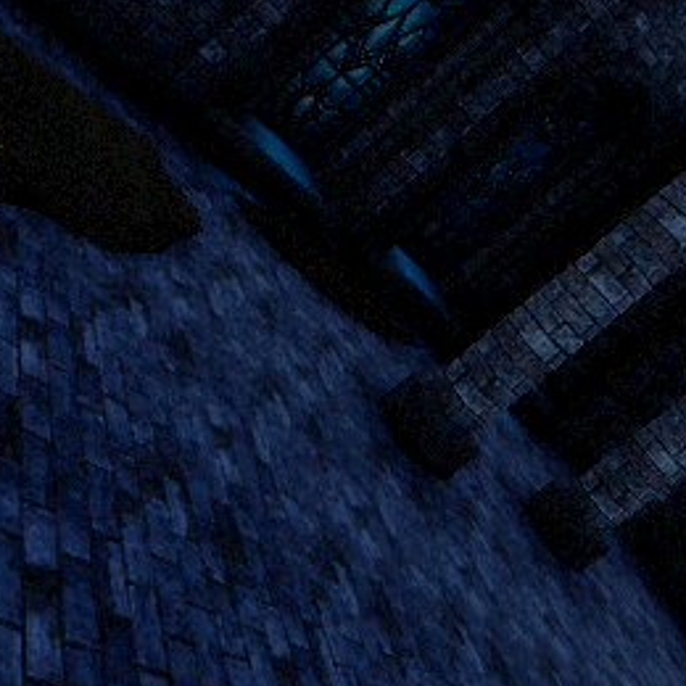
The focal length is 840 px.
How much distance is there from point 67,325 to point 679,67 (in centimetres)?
968

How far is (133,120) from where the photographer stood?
8.42 m

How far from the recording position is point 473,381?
833cm

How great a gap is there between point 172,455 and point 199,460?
244 mm

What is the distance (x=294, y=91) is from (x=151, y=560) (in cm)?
718

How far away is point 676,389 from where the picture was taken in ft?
51.4

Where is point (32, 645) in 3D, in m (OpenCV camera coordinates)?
(-1.12, 1.03, 3.25)

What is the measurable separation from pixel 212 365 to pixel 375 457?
84.5 inches

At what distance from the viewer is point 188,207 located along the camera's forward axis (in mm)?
7498

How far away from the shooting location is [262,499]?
5427 millimetres

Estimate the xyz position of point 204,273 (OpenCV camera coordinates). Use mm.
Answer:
(-1191, -647, 7177)

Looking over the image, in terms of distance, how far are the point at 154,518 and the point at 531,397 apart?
1076 centimetres

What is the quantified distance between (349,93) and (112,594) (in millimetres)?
7846

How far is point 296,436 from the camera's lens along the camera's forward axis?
652 cm

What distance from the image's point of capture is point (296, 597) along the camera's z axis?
16.5ft

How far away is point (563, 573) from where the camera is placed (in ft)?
33.9

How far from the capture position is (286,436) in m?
6.36

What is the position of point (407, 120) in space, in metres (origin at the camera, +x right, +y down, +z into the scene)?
(0.80, -2.81, 10.16)
